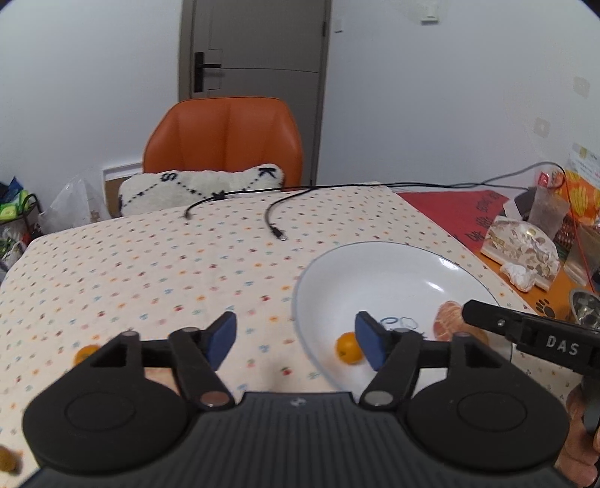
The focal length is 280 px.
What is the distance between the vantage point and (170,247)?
0.342 meters

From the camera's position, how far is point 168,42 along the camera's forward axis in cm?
107.0

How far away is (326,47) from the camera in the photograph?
1395mm

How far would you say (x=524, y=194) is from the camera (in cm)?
46.6

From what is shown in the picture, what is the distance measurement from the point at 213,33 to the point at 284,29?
419 mm

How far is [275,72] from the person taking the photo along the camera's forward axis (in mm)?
1400

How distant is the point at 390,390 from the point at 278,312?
0.205m

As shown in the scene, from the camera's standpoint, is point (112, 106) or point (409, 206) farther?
point (112, 106)

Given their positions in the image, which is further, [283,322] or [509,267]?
[509,267]

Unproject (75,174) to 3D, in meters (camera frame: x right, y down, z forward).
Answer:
(-1.315, -0.452, 1.214)

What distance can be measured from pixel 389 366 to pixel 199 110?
87.4cm

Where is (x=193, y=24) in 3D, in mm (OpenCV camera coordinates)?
(-564, -1217, 1056)

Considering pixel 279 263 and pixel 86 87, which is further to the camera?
pixel 86 87

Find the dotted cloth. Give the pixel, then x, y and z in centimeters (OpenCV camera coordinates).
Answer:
(150, 270), at (-17.5, 2.3, 29.8)

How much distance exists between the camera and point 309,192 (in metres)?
0.514

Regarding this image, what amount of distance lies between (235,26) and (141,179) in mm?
1149

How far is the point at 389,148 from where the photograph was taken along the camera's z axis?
46.54 inches

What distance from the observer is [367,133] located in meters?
1.299

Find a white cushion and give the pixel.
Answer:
(203, 184)
